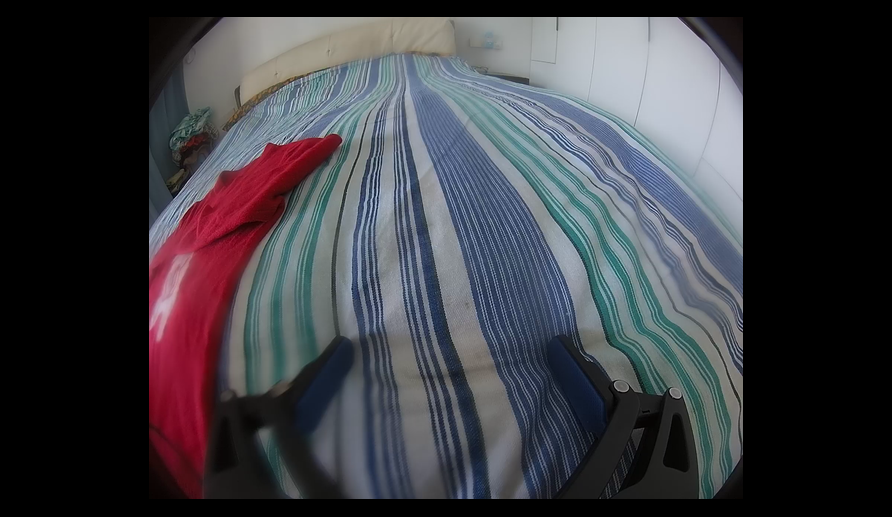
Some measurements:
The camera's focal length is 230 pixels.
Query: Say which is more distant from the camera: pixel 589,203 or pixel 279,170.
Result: pixel 279,170
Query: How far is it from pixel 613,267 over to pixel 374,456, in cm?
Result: 16.1 cm
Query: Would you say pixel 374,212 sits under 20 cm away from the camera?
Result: yes
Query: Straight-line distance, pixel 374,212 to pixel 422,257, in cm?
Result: 5.4 cm
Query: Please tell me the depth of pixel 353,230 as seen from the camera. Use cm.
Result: 13.3 cm
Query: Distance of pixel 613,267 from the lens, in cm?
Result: 11.6 cm
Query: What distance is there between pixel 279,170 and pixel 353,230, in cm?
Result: 17.9 cm
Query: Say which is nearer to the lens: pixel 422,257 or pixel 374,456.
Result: pixel 374,456
